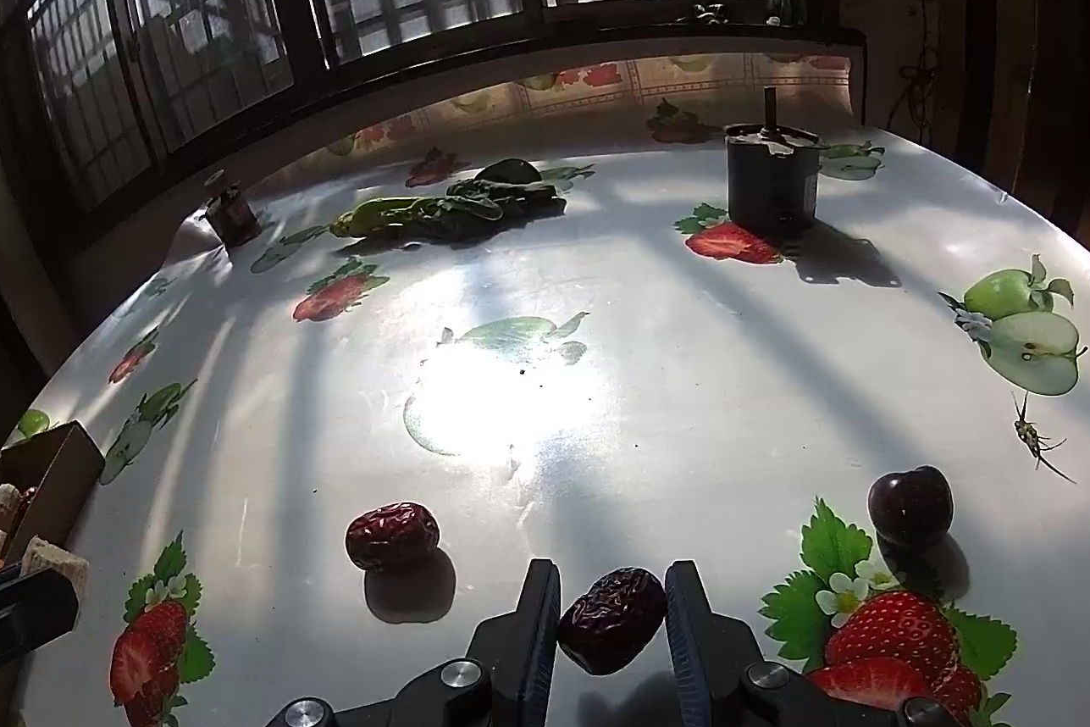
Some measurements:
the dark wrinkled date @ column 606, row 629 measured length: 2.7 cm
